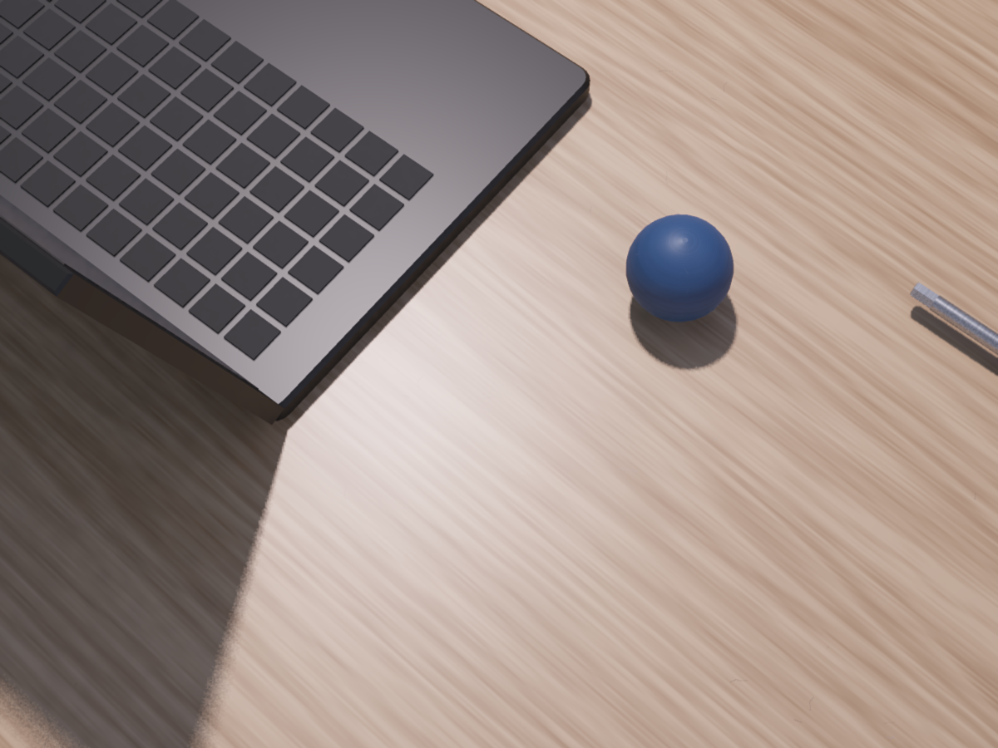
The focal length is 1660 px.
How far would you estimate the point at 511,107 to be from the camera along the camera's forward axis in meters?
0.705

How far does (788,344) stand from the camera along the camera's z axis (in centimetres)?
66.7

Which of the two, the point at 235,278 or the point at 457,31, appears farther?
the point at 457,31

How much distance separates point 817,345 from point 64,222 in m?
0.311

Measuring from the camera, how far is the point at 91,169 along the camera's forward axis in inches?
27.15

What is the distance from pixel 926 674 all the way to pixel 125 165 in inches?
14.90

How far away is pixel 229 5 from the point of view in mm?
729

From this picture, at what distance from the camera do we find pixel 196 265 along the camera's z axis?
2.194ft

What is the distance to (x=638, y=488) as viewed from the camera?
63.9cm

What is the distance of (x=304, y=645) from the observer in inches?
24.00

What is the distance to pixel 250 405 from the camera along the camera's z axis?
24.16 inches

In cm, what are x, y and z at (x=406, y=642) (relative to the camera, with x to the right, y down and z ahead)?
(-3.4, 9.9, 61.0)

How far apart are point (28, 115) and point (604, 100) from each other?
246 millimetres

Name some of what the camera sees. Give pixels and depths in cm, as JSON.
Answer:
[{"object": "ball", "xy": [679, 268], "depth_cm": 63.7}]

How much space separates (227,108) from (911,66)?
300mm

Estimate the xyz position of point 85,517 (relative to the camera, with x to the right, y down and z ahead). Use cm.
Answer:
(-15.8, 5.5, 63.2)

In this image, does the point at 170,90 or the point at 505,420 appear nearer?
the point at 505,420

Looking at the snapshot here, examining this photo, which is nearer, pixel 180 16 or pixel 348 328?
pixel 348 328
